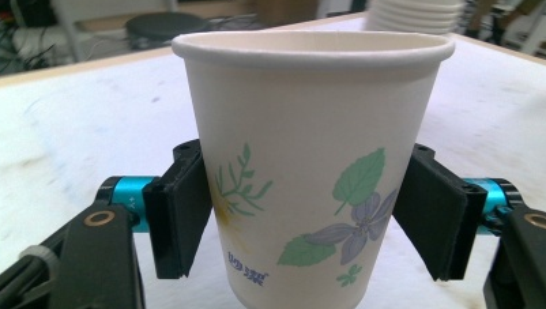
Which is further into the scene, pixel (293, 263) or pixel (443, 287)?
Pixel (443, 287).
What depth does the camera see the white paper cup located at (305, 162) at?
6.3cm.
What distance separates the white paper cup located at (305, 162) from pixel (443, 287)?
13.8cm.
Tell me whether pixel (403, 296) is closer to the camera than pixel (223, 15).
Yes.
How much extra depth does pixel (109, 150) have over pixel (293, 253)?
13.6cm.
Using depth, how far is pixel (196, 150) from pixel (109, 150)?
15.5cm.
how far away is pixel (196, 150) from the camera in this shot
9.0cm.
Please determine how far apart pixel (223, 15) and pixel (293, 263) are.
284.7cm.
